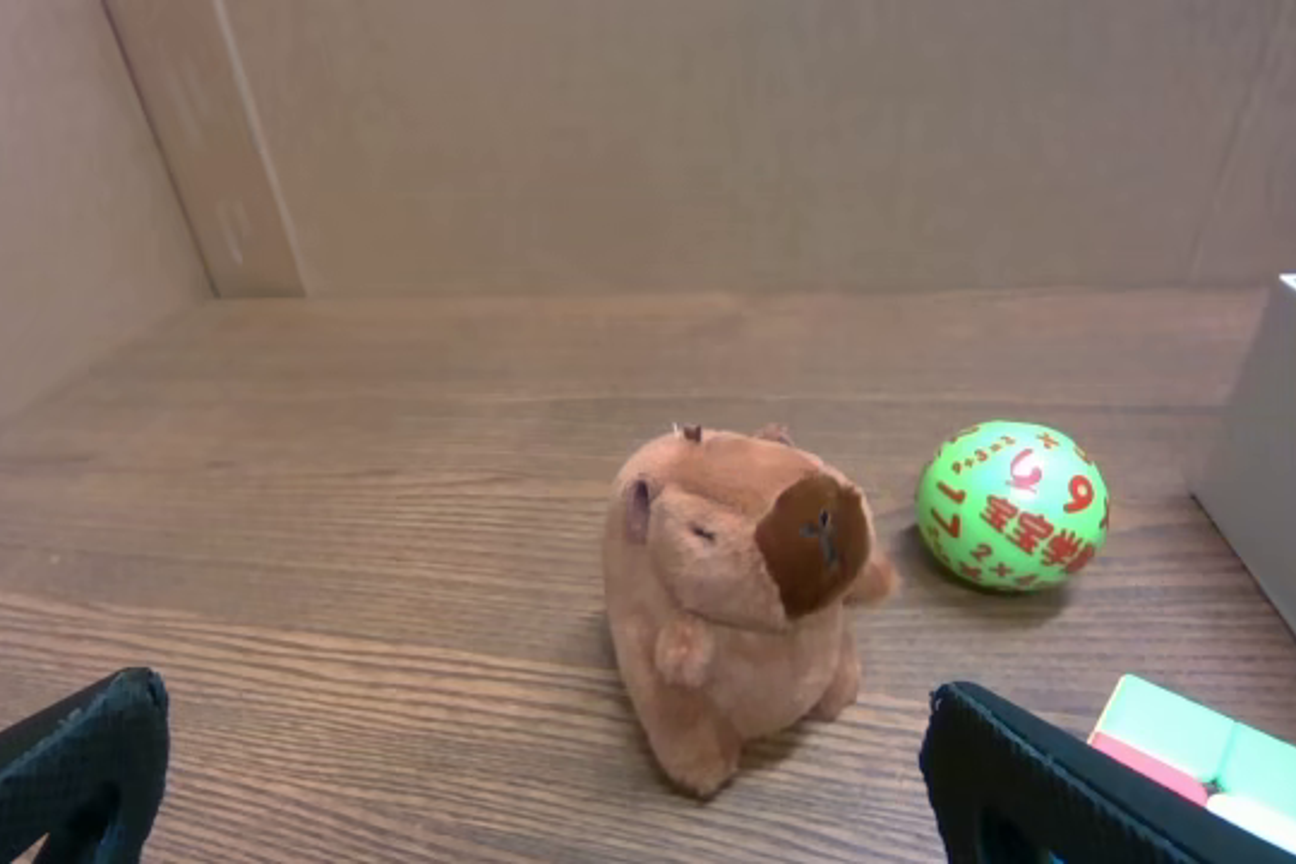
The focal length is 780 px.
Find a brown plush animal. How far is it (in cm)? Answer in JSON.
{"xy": [735, 596], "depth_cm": 21.5}
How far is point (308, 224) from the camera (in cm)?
65.5
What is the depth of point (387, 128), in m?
0.591
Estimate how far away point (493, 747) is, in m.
0.280
